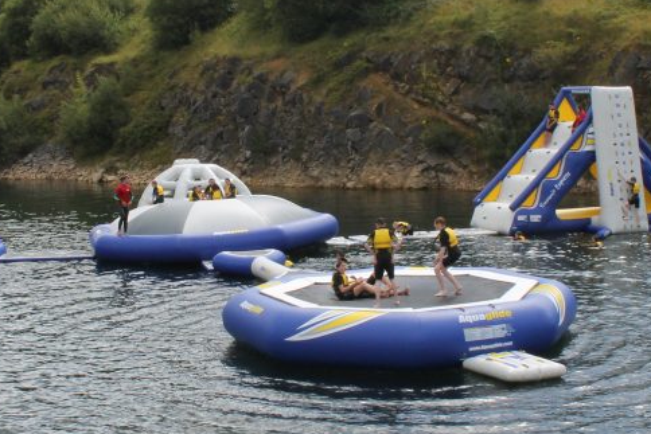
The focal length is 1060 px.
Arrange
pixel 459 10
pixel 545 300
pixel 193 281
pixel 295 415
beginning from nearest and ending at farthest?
pixel 295 415
pixel 545 300
pixel 193 281
pixel 459 10

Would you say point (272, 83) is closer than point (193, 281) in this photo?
No

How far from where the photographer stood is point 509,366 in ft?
67.6

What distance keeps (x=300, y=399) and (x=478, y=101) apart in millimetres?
49689

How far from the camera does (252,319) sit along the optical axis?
22.9m

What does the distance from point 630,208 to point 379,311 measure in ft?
73.2

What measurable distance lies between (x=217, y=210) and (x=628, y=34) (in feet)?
119

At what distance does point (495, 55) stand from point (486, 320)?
4863cm

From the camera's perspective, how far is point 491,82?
221ft

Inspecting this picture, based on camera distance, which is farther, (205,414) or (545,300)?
(545,300)

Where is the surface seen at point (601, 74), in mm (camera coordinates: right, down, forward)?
(16640, -8595, 63517)

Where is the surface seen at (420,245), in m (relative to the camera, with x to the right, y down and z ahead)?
(3.52, 1.02, 39.65)

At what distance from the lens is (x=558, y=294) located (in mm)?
23563

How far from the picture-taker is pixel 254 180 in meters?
75.3

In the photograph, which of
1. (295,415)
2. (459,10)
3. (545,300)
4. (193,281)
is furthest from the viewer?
(459,10)

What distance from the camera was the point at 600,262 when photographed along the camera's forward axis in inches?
1347

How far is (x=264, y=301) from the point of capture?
23.2 m

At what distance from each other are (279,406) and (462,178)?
47353mm

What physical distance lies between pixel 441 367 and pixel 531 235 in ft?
68.6

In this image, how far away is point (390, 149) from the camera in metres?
68.9

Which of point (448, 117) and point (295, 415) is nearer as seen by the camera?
point (295, 415)

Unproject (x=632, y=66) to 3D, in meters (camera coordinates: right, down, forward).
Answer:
(18.20, -8.93, 62.48)

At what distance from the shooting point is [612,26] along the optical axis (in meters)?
65.5
